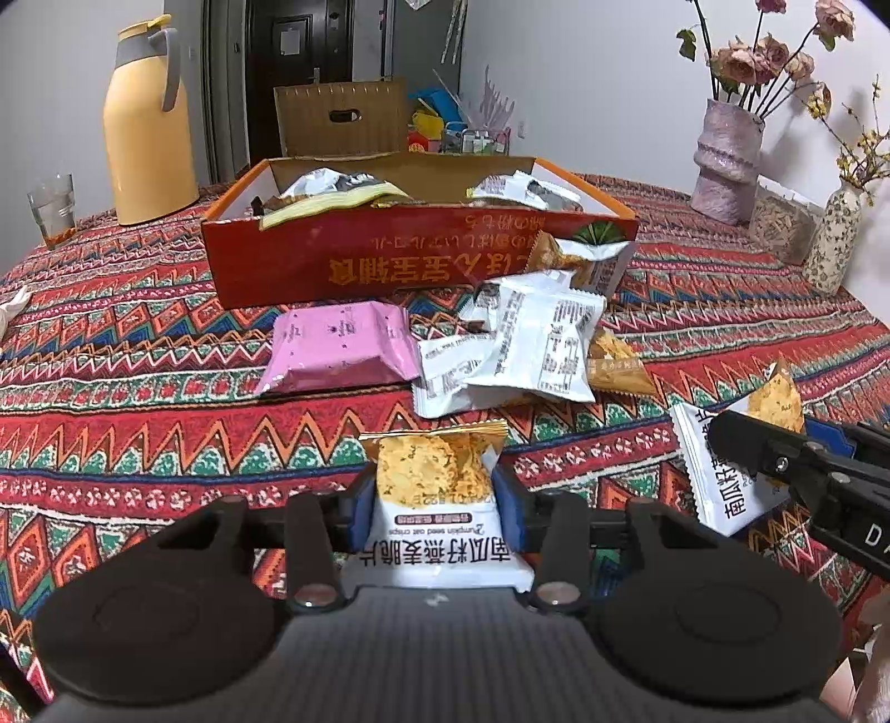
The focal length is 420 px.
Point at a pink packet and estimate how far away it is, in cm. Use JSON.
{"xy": [344, 345], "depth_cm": 21.5}
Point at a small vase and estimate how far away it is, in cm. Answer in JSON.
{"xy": [727, 157], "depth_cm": 54.8}
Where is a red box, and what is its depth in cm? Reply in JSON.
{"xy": [362, 252], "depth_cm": 26.8}
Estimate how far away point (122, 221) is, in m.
0.45
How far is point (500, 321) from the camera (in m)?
0.21
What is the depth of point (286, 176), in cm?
41.7
